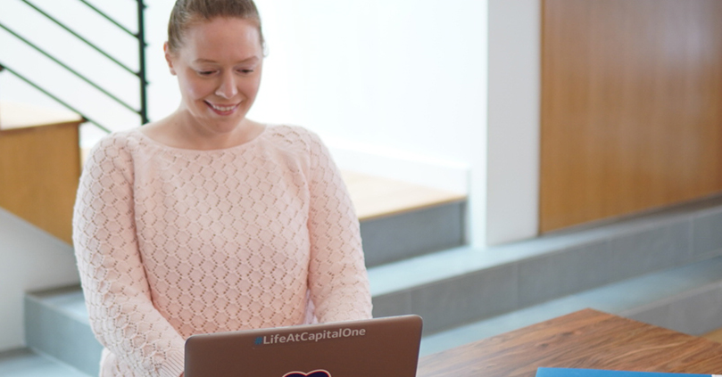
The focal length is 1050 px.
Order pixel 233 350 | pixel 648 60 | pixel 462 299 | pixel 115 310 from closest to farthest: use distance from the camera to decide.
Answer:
1. pixel 233 350
2. pixel 115 310
3. pixel 462 299
4. pixel 648 60

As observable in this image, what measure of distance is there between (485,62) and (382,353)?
243 cm

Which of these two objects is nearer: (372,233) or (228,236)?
(228,236)

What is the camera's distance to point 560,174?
13.2ft

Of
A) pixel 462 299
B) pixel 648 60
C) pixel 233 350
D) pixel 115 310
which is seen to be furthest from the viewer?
pixel 648 60

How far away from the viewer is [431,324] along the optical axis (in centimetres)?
345

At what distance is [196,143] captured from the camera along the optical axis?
1.89 metres

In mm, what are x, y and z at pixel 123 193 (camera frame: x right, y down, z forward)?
(-408, 9, 1790)

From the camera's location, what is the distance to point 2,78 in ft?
13.4

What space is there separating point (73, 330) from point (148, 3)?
66.8 inches

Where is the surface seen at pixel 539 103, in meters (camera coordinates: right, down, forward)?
(0.65, -0.31, 3.91)

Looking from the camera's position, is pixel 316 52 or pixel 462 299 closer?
pixel 462 299

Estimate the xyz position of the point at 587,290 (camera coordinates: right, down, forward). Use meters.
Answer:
(0.84, 0.38, 3.92)

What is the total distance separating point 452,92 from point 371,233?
63 centimetres

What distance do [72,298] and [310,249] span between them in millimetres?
1655

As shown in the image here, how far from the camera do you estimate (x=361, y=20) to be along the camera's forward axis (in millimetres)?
4174

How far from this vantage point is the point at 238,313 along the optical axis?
185cm

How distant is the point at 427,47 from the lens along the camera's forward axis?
3925mm

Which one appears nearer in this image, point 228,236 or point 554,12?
point 228,236

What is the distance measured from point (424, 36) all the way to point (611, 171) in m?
0.95

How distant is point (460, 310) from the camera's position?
11.6ft

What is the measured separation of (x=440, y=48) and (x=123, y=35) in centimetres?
134

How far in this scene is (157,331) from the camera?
1708 mm
